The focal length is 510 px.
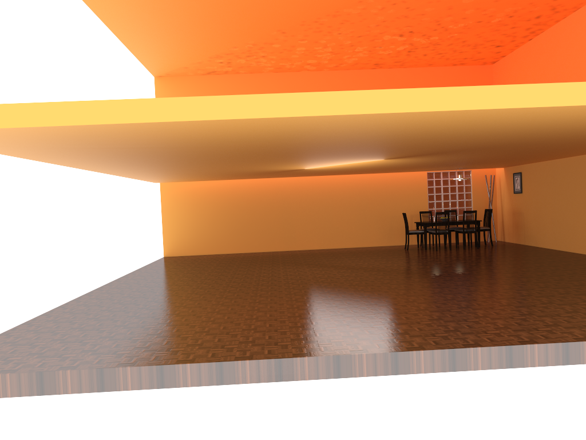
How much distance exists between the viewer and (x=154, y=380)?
3.60 m

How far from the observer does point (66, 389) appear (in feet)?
11.7

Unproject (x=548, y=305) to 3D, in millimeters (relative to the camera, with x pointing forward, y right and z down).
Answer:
(4941, 2488, 833)

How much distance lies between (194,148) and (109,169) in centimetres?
262

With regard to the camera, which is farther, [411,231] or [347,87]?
[347,87]

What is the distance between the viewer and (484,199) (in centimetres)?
1217

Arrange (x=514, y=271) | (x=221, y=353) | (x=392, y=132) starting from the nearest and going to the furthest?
(x=221, y=353)
(x=392, y=132)
(x=514, y=271)

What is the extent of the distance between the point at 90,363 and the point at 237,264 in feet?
19.3

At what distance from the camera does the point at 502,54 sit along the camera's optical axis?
36.8ft

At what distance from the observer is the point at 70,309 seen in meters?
5.90

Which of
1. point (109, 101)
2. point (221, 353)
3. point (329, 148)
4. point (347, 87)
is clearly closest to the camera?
point (109, 101)

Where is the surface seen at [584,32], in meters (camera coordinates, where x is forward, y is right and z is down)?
(8.53, 4.90, -3.14)

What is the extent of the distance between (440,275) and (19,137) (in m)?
5.46

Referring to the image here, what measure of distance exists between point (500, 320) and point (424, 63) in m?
8.59

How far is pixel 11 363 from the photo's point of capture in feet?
12.5

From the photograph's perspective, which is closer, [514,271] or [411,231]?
[514,271]

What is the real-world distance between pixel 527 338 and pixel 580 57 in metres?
6.81

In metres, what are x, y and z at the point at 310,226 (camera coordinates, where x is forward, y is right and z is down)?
(12.04, 0.41, 0.14)

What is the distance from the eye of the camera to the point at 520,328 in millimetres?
4150

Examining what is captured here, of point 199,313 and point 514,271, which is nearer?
point 199,313

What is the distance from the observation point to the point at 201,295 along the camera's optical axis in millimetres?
6386

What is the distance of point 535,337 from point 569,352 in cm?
24

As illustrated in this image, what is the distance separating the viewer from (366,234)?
1209cm
